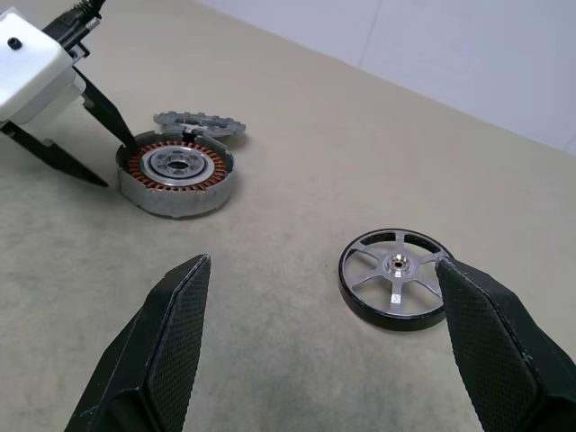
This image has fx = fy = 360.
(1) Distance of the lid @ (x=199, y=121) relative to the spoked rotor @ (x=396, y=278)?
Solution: 24.5 centimetres
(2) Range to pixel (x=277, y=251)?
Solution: 27.0 centimetres
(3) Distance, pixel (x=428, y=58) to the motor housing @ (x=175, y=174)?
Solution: 49.5 centimetres
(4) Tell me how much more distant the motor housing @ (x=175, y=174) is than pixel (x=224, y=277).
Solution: 4.3 centimetres
